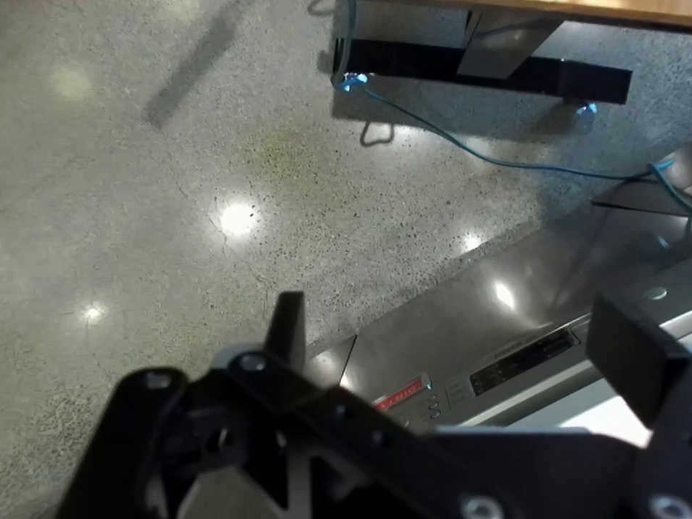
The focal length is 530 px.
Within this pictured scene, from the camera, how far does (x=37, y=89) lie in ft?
4.653

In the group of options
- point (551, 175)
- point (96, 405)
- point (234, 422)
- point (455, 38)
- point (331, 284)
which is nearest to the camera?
point (234, 422)

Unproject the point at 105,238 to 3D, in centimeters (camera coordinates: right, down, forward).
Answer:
(-65.7, -5.8, 144.3)

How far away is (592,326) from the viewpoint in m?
0.158

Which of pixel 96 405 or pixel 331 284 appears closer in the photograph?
pixel 331 284

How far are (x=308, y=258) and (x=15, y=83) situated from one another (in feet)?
3.036

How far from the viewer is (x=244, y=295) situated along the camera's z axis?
1405 millimetres

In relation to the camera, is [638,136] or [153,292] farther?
[153,292]

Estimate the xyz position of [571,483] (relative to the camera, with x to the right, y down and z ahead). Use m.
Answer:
(0.036, 0.035, 0.084)

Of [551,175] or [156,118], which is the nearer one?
[551,175]

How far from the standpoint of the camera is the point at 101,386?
150.1 centimetres

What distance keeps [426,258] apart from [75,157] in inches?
38.42

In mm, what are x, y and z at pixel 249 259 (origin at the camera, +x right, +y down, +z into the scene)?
(-255, 1, 1391)

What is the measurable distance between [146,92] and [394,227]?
2.413 ft

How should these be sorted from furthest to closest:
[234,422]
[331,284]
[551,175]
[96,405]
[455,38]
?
[96,405] → [331,284] → [551,175] → [455,38] → [234,422]

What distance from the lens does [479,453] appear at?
0.295ft

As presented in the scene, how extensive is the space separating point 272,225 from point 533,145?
0.666 m

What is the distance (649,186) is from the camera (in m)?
1.007

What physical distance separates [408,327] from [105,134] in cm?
96.1

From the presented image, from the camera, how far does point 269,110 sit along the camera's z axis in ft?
4.379

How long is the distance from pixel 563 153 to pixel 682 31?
64.7 centimetres

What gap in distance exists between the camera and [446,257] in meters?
1.299

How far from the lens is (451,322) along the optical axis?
3.355 ft
